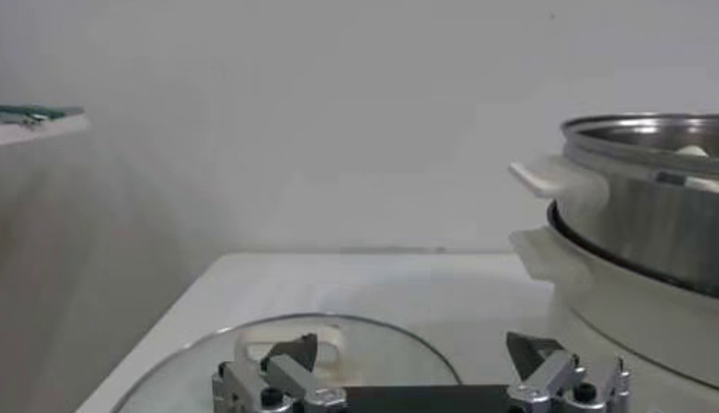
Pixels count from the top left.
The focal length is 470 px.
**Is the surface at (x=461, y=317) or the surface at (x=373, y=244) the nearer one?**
The surface at (x=461, y=317)

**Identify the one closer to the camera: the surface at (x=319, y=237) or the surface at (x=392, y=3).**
The surface at (x=392, y=3)

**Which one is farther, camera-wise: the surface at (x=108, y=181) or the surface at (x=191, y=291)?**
The surface at (x=108, y=181)

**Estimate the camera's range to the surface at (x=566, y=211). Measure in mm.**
~336 mm

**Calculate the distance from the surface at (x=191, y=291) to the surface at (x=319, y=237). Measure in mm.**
~197 mm

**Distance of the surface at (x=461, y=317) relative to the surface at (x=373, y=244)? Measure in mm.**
~219 mm

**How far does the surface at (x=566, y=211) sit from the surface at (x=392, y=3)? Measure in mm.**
~392 mm

